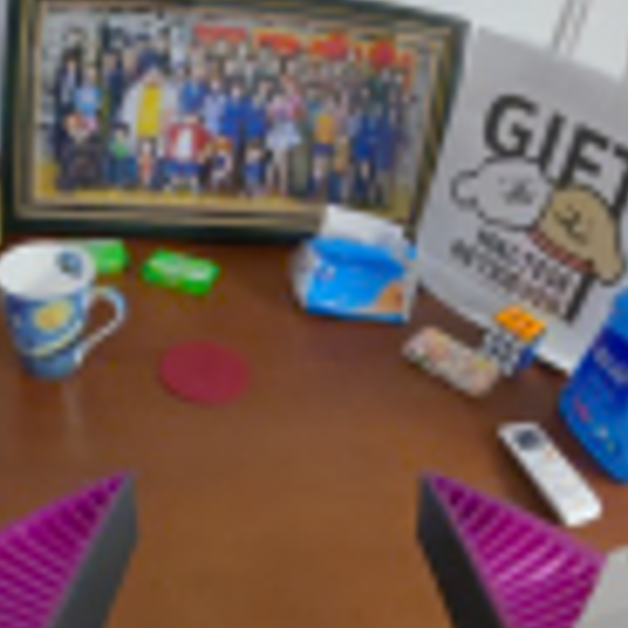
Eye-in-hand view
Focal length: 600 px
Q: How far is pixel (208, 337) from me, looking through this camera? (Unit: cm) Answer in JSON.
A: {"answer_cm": 62.9}
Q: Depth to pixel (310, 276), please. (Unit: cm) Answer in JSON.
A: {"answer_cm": 68.2}
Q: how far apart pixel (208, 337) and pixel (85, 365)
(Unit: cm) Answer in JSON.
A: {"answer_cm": 13.6}
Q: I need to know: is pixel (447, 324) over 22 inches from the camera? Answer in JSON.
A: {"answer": true}
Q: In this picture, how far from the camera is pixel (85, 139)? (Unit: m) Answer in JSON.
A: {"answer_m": 0.690}
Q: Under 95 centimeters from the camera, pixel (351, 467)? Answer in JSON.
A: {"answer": true}
